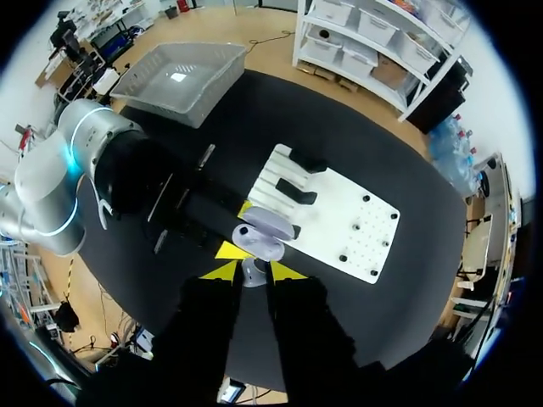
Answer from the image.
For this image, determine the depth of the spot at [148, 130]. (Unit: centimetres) 35.1 centimetres
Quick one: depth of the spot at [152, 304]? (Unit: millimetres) 267 millimetres
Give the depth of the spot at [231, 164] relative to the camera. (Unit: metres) 0.326 metres
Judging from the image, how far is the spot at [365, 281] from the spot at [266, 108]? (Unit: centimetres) 40.5 centimetres
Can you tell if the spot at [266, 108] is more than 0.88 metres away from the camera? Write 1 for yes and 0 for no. 0
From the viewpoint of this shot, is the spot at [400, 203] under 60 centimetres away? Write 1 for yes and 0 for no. 1
